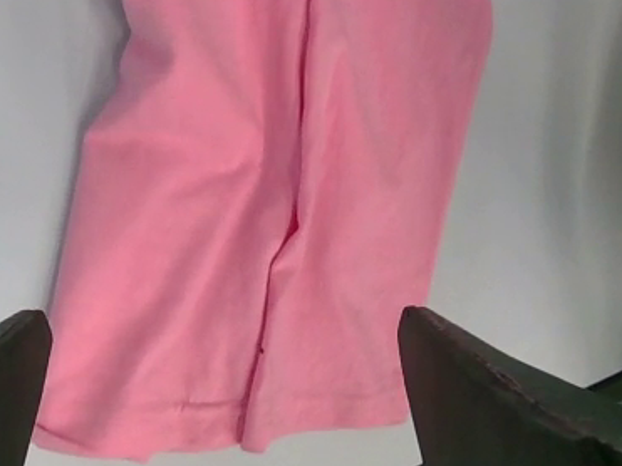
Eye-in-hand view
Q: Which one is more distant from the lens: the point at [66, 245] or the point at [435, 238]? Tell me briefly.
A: Farther: the point at [435, 238]
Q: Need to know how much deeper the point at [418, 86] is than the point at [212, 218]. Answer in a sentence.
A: It's 5.4 centimetres farther away.
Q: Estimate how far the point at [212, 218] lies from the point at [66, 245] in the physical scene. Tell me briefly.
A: About 6.3 centimetres, straight-line.
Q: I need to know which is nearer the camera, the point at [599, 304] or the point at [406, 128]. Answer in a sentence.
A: Pretty sure it's the point at [406, 128].
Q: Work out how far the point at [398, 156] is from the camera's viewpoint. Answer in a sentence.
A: That's 34.0 centimetres.
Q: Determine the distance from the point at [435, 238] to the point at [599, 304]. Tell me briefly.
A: approx 19.1 centimetres
